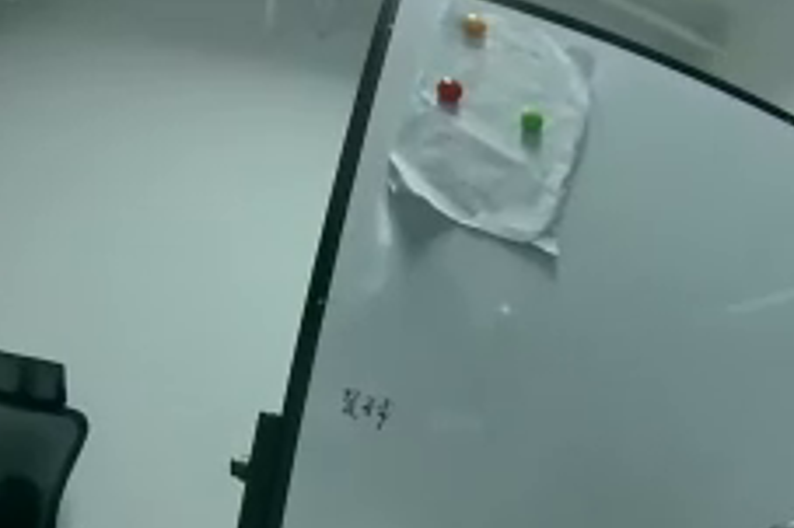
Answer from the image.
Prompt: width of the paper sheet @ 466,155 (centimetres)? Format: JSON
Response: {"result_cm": 20.5}

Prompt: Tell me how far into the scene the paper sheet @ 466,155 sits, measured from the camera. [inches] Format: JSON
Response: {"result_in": 22.4}

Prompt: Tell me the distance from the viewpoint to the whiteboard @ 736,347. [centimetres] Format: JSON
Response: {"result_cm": 63.0}

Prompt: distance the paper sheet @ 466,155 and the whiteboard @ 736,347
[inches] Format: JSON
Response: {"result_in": 16.3}

